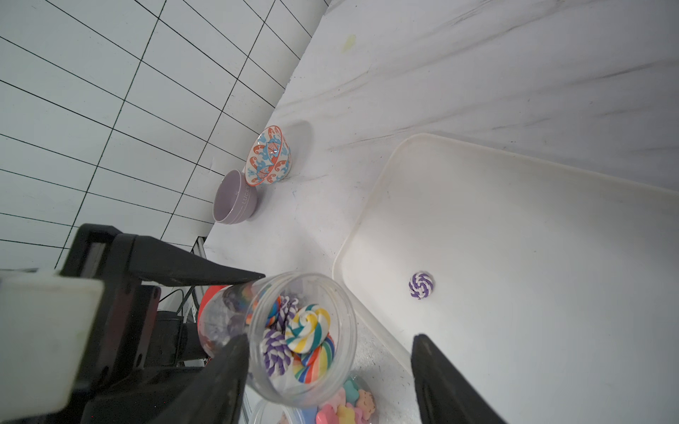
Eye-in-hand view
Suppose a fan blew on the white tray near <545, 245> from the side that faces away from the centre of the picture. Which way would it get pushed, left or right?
left

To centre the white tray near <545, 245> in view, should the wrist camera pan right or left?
right

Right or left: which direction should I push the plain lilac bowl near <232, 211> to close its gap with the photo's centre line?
right

